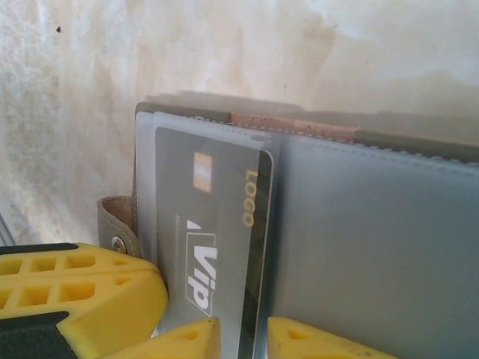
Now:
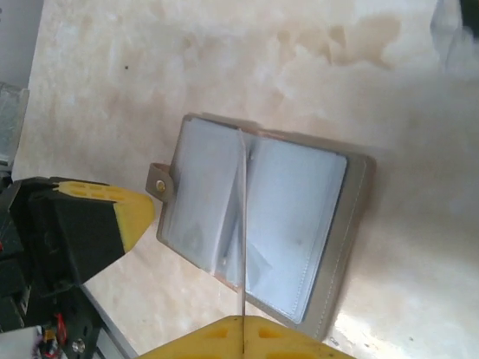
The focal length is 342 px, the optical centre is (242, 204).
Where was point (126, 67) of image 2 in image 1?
[58, 28]
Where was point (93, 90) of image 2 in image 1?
[32, 72]
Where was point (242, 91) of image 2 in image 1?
[232, 38]
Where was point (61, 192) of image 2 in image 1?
moved
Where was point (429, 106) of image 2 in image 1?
out of view
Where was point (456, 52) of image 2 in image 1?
out of view
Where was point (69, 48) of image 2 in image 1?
[1, 14]
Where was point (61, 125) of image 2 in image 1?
[13, 125]
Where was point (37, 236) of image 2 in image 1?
moved
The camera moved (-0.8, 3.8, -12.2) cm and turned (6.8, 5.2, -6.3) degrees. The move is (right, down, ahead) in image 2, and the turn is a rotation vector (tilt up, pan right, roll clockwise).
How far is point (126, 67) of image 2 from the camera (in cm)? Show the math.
In image 1: (58, 28)
Lens distortion: small
With the camera's turn undone = (58, 28) rotated by (-6.8, -5.2, 6.3) degrees = (46, 49)
Shift in x = 46 - 126 = -80 px
Pixels from centre = 46 - 242 = -196 px
Depth = (focal length * move right - pixels from centre * move ahead) / shift = (342 * (-0.8) - (-196) * (-12.2)) / (-80) = (-273.6 - 2391.2) / (-80) = -2664.8 / (-80) = 33.3 cm
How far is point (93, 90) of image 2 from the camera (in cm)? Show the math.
In image 1: (32, 72)
Lens distortion: small
With the camera's turn undone = (32, 72) rotated by (-6.8, -5.2, 6.3) degrees = (11, 87)
Shift in x = 11 - 93 = -82 px
Pixels from centre = 11 - 242 = -231 px
Depth = (focal length * move right - pixels from centre * move ahead) / shift = (342 * (-0.8) - (-231) * (-12.2)) / (-82) = (-273.6 - 2818.2) / (-82) = -3091.8 / (-82) = 37.7 cm
